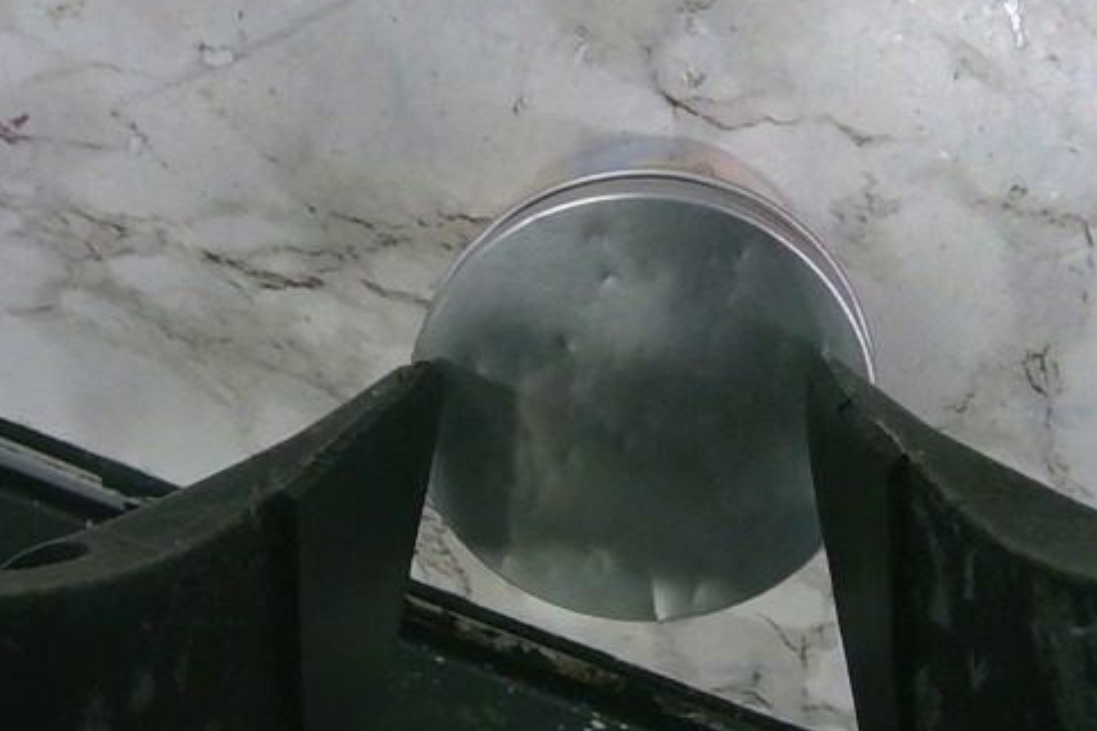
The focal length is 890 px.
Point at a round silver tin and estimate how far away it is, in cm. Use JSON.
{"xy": [630, 330], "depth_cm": 14.9}
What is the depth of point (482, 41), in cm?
20.3
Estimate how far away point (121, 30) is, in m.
0.205
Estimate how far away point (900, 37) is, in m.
0.200
